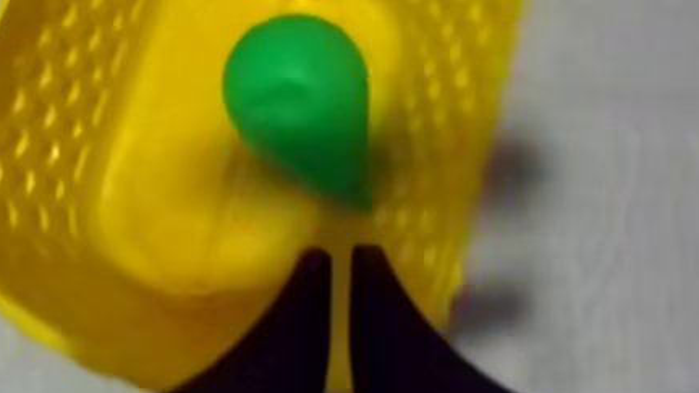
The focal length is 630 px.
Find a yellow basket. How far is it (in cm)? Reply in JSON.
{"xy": [46, 143], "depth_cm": 24.2}
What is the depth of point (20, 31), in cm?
20.9
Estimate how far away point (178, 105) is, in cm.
29.8
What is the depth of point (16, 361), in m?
0.26
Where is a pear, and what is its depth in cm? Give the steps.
Position in the image: (298, 105)
Edges: (229, 115), (368, 111)
Size in the image = √((368 − 229)² + (115 − 111)²) = 139 px
Physical size ≈ 5.9 cm
Depth = focal length × physical size / size in the image = 630 × 5.9 / 139 = 26.7 cm
